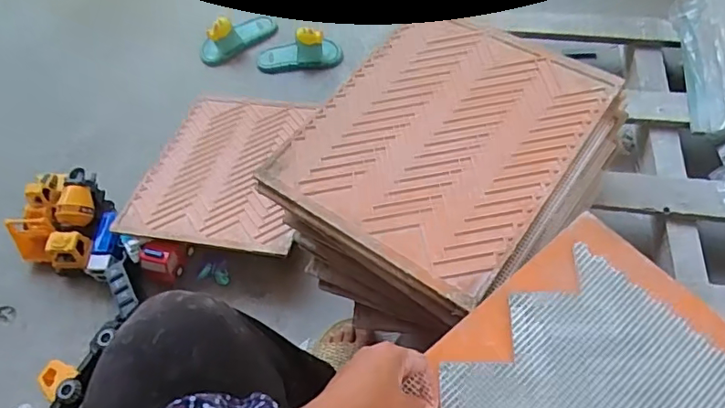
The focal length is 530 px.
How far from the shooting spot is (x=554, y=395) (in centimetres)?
44.0

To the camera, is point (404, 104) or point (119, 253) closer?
point (404, 104)

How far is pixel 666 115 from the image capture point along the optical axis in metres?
0.803

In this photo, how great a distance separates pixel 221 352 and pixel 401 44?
45.6 cm

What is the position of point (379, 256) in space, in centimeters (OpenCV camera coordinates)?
(1.7, 5.4, 54.7)

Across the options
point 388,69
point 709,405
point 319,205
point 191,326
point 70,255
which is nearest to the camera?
point 191,326

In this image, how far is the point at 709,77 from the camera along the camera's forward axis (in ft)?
2.601

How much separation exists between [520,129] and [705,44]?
0.426m

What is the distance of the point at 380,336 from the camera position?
0.780 metres

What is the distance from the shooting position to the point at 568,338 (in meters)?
0.457

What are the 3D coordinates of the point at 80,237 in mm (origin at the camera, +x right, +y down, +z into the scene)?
(-402, 48, 759)

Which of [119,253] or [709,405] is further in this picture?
[119,253]

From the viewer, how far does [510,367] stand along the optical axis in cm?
45.2

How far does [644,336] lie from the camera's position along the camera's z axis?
0.448 m

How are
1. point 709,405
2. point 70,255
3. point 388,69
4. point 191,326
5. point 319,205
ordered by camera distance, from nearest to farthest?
point 191,326, point 709,405, point 319,205, point 388,69, point 70,255

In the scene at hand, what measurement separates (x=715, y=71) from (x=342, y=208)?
1.999ft

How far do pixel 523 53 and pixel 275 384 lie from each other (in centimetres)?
47.9

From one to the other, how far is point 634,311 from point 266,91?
2.436ft

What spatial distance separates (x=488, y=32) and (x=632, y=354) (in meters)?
0.413

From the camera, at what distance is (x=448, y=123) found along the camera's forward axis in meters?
0.612

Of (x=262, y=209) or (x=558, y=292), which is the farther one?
(x=262, y=209)

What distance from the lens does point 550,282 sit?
0.480 m

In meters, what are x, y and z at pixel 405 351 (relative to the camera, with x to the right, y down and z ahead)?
(0.034, 0.114, 0.411)
